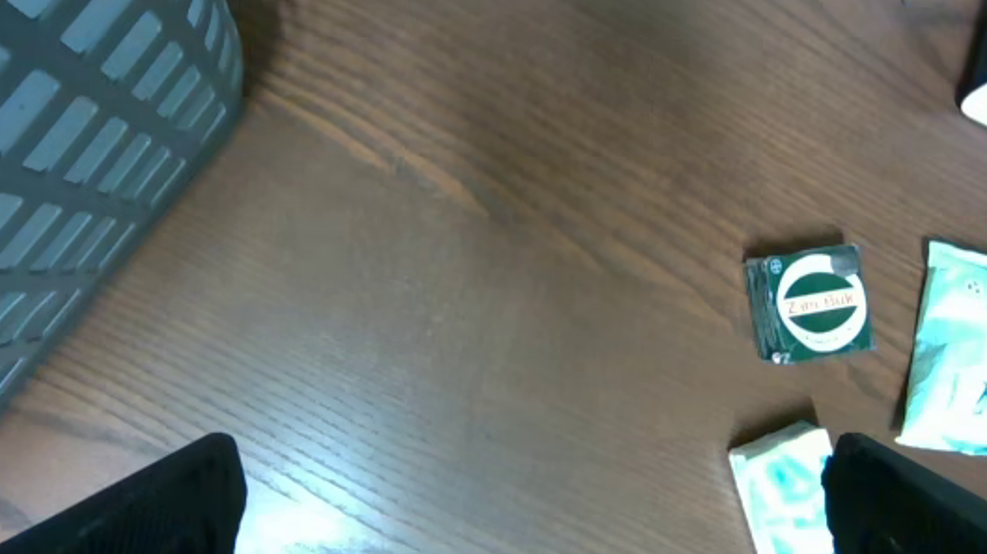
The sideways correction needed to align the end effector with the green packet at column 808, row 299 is 16 cm right.
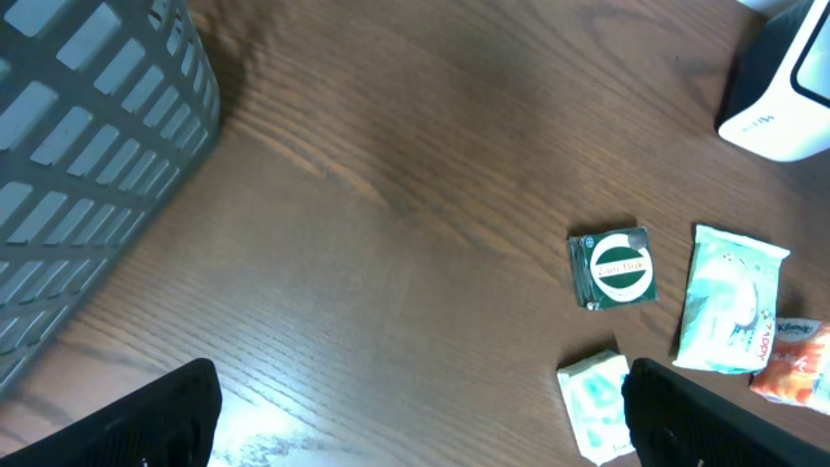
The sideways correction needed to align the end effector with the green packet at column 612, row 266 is 16 cm right.
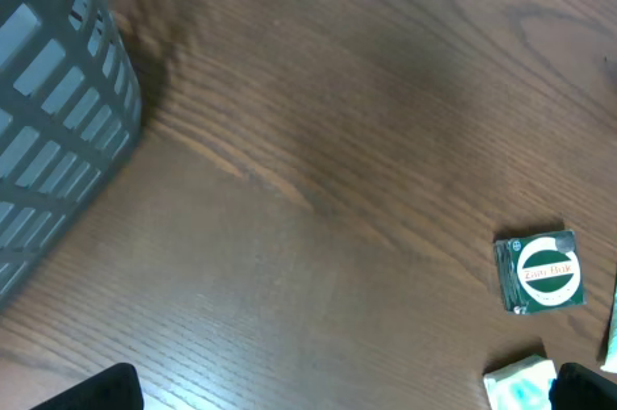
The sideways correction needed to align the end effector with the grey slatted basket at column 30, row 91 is 13 cm left.
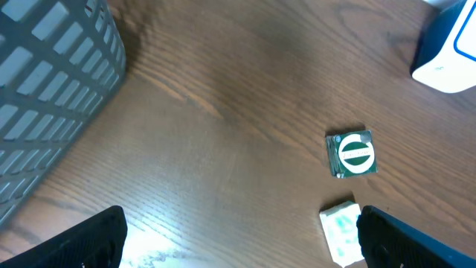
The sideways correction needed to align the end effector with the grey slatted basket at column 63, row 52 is 13 cm left.
